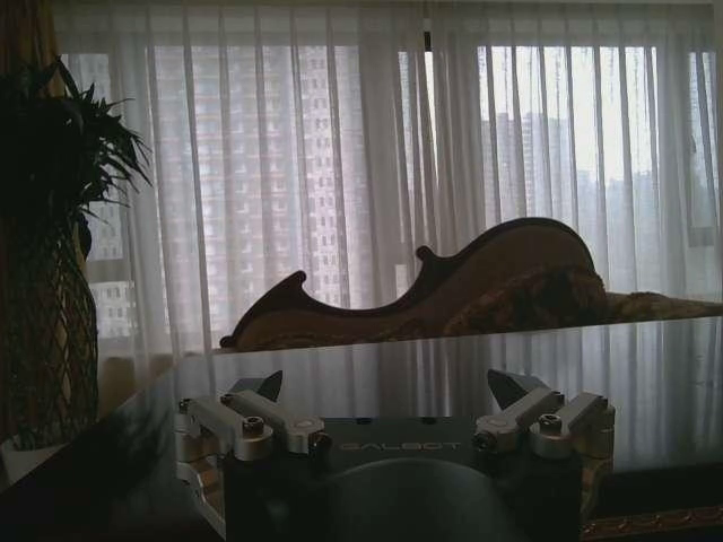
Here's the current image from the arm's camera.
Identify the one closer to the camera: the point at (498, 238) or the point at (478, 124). The point at (498, 238).
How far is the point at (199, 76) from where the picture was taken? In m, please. 2.36 m.
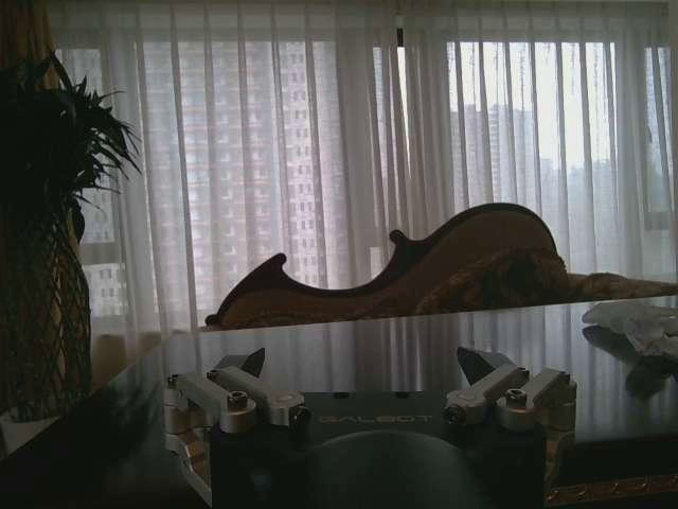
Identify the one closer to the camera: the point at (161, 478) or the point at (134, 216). The point at (161, 478).
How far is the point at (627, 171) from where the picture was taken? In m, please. 2.72 m.
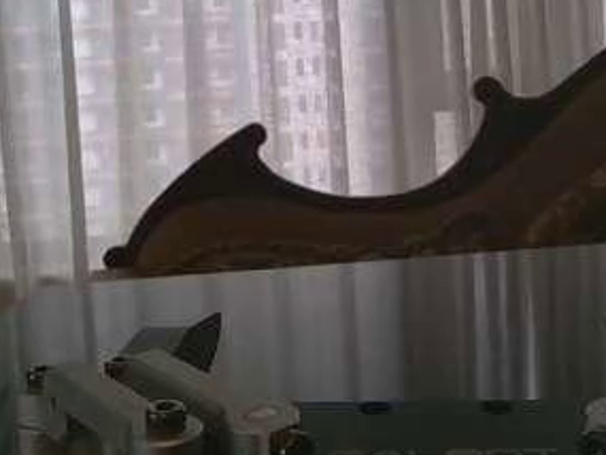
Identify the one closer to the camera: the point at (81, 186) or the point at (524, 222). The point at (524, 222).
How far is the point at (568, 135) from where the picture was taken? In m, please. 1.89 m.
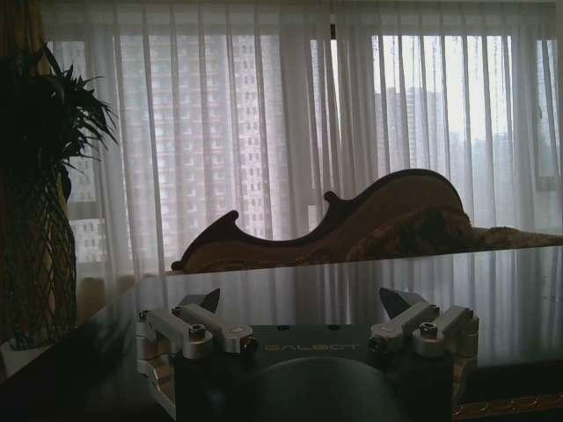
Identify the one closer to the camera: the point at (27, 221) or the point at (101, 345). The point at (101, 345).
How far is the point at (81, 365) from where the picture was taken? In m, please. 0.31 m.
